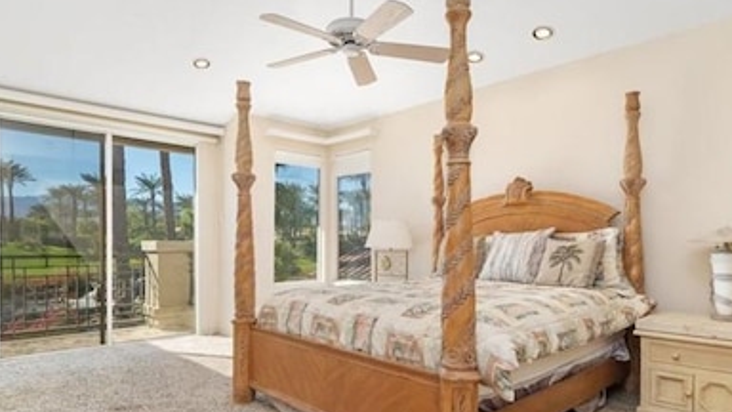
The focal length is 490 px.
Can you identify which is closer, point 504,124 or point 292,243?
point 504,124

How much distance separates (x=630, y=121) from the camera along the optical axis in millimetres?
3392

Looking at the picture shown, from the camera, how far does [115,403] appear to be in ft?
10.1

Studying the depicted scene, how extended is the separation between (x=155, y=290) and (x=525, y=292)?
4.15 metres

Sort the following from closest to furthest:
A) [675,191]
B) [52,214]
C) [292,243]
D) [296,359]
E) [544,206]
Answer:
[296,359]
[675,191]
[544,206]
[52,214]
[292,243]

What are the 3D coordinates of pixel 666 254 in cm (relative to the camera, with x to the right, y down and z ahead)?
(209, 35, 329)

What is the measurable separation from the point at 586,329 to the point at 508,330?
2.38 ft

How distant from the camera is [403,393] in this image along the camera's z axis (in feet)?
6.80

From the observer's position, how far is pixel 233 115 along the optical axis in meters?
5.34

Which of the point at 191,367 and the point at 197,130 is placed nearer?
the point at 191,367

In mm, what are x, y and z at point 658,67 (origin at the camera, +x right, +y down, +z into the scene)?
(2048, -949, 3418)

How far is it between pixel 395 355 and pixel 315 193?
4156 mm

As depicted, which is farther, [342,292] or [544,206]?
[544,206]

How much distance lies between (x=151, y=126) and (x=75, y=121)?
691mm

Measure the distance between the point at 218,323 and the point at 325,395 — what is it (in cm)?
347

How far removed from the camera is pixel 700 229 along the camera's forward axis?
3146 millimetres

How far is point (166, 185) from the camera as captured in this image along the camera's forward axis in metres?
5.50

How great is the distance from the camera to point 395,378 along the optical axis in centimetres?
212

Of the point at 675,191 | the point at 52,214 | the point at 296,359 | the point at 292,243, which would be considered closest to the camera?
the point at 296,359

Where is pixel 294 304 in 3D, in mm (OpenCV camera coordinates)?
(-419, 594, 2858)

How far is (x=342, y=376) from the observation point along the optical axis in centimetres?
240

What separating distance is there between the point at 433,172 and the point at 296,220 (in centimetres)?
202

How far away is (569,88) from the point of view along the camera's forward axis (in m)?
3.92
